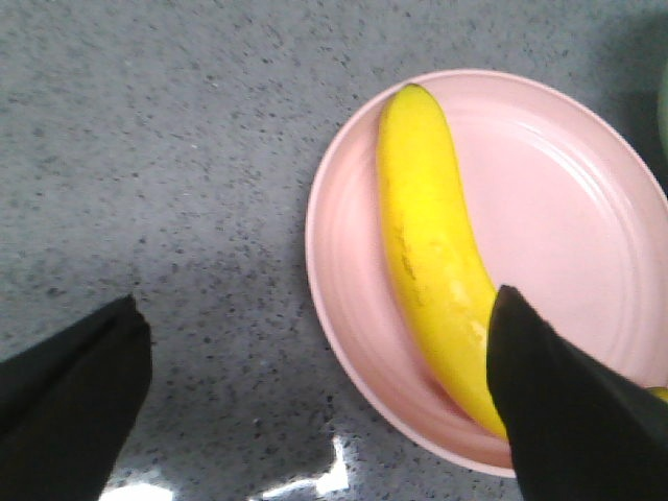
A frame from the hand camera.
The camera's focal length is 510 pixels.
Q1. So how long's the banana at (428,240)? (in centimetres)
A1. 15.1

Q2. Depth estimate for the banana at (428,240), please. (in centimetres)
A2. 21.7

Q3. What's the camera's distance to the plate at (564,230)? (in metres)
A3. 0.276

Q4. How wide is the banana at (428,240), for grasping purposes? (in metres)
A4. 0.040

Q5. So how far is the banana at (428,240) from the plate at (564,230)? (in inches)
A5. 4.0

